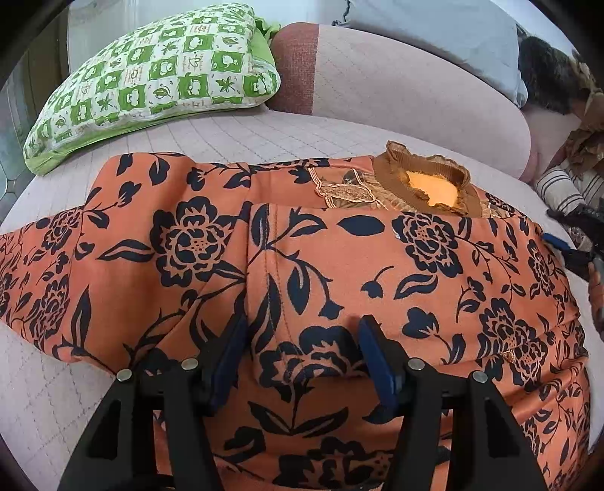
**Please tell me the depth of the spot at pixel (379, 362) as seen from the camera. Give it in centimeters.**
about 8.2 cm

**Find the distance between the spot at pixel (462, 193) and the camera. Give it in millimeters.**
about 229 mm

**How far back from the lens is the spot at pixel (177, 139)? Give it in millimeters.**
about 243 mm

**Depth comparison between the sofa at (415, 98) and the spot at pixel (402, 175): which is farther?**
the sofa at (415, 98)

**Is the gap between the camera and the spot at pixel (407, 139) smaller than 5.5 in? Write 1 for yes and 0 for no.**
0

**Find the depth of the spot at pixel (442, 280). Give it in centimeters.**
about 14.8 cm

